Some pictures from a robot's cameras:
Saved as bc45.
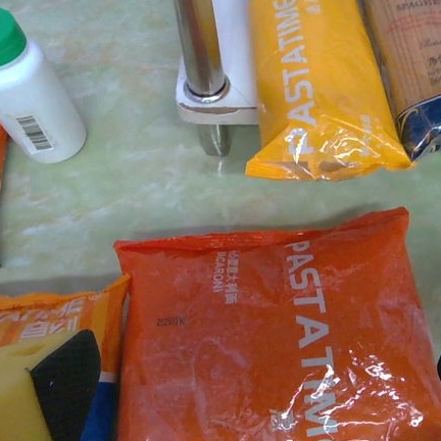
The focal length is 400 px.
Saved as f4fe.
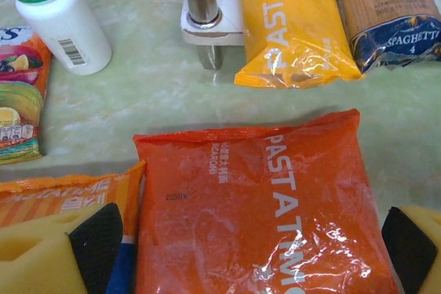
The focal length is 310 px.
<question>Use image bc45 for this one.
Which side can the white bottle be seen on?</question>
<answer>left</answer>
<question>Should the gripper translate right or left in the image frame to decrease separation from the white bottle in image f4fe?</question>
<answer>left</answer>
